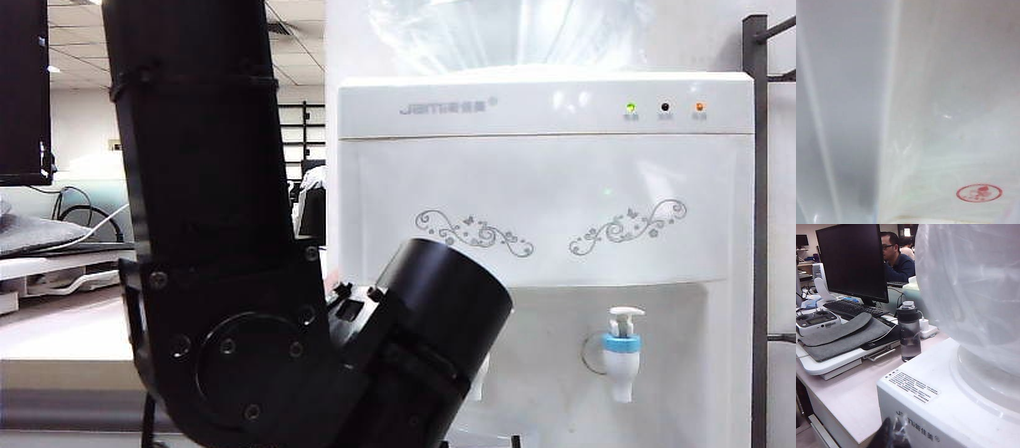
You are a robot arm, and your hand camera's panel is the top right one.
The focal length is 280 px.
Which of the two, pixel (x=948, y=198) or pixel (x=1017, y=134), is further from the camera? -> Pixel (x=948, y=198)
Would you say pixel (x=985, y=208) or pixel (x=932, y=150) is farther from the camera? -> Pixel (x=985, y=208)
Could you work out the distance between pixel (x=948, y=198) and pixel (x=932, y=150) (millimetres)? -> 54 mm
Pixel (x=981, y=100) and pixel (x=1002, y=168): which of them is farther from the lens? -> Pixel (x=1002, y=168)
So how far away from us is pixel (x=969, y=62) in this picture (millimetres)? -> 98 mm
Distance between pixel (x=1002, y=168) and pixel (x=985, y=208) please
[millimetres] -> 51 mm
